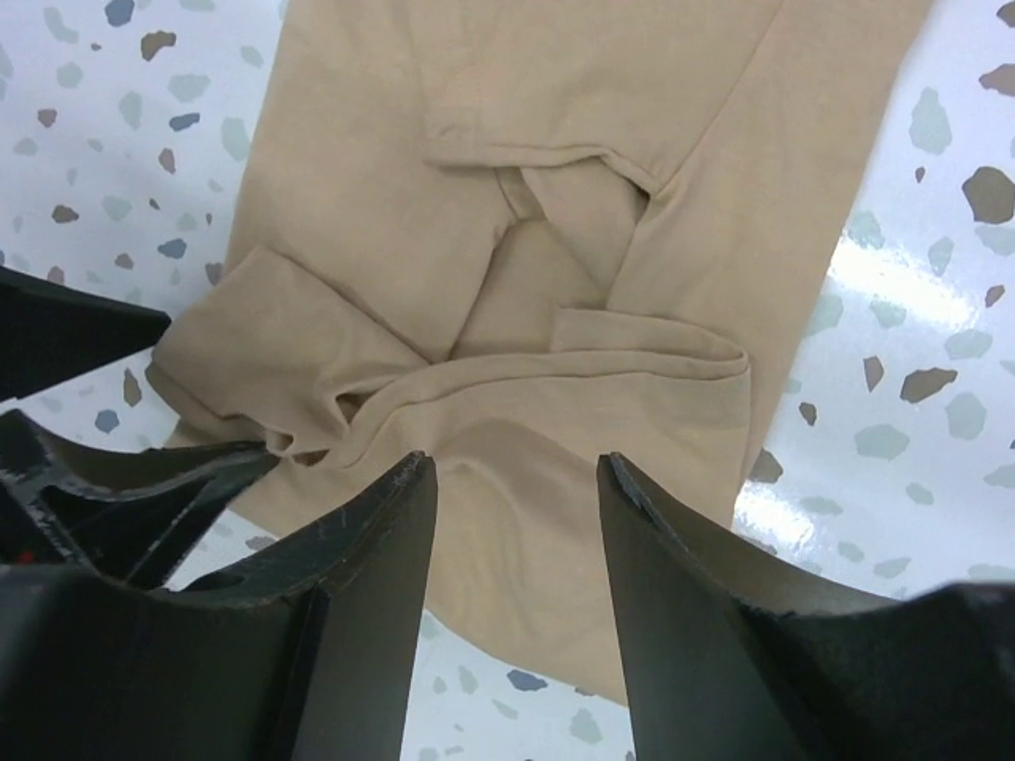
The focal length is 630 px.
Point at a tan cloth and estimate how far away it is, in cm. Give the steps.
Position in the image: (533, 222)
Edge pixels: (254, 150), (791, 359)
Span in the image = √((791 − 254)² + (359 − 150)²) = 576 px
Real span ≈ 23.7 cm
Depth = focal length × real span ÷ span in the image = 630 × 23.7 ÷ 576 = 25.9 cm
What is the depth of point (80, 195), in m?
0.30
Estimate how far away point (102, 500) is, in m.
0.17
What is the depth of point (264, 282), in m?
0.26
